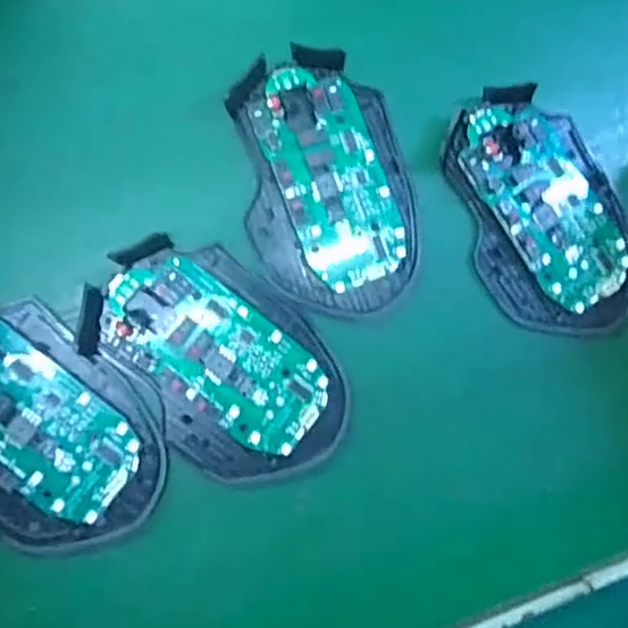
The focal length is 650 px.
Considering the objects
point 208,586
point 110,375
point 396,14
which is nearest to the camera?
point 110,375

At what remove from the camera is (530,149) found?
0.282 metres

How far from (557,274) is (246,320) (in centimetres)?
13.8

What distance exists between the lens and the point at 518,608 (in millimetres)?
299

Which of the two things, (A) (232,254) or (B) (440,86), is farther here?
(B) (440,86)

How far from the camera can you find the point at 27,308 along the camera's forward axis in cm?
26.8

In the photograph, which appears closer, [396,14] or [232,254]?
[232,254]

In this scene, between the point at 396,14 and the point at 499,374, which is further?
the point at 396,14

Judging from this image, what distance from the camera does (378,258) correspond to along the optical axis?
279 millimetres

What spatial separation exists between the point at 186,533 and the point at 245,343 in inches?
3.71

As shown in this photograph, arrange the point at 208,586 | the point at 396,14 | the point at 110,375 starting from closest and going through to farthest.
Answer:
the point at 110,375 → the point at 208,586 → the point at 396,14

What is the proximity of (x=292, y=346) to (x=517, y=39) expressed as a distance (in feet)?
0.710

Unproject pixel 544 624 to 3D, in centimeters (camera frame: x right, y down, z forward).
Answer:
(11.0, 14.6, 32.7)

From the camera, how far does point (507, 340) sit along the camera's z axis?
30.1 centimetres

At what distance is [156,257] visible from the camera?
10.74 inches

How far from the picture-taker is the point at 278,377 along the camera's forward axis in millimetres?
275

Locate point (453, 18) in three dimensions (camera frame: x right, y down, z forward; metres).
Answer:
(0.080, -0.169, 0.351)

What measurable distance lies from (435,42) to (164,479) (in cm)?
27.1

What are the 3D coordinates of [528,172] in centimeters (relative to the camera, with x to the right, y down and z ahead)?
(9.5, -6.4, 28.1)

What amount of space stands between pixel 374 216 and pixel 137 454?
13.8 centimetres

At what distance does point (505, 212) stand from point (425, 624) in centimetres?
18.5

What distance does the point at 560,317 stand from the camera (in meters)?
0.291

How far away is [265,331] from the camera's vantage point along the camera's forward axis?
10.79 inches
